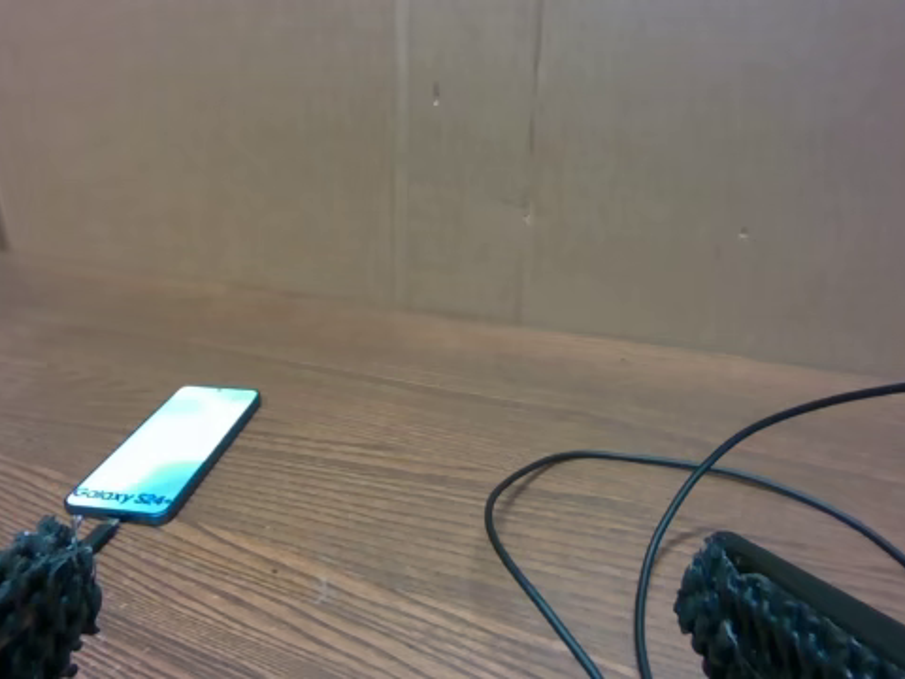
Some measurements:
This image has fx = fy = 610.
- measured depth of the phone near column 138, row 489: 39.9 cm
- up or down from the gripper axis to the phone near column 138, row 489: Down
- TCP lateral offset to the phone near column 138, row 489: Left by 17.6 cm
